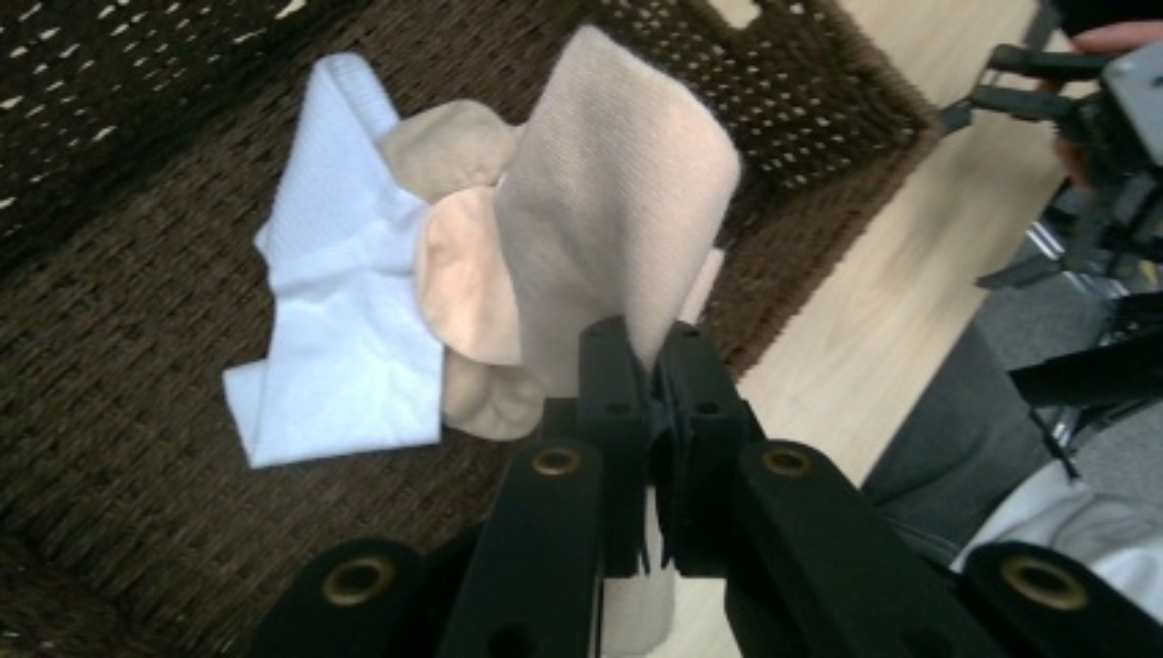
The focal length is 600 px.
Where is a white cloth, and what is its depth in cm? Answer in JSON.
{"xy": [341, 390], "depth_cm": 27.7}
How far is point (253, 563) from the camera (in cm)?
26.9
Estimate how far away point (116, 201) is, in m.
0.269
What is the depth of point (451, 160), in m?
0.280
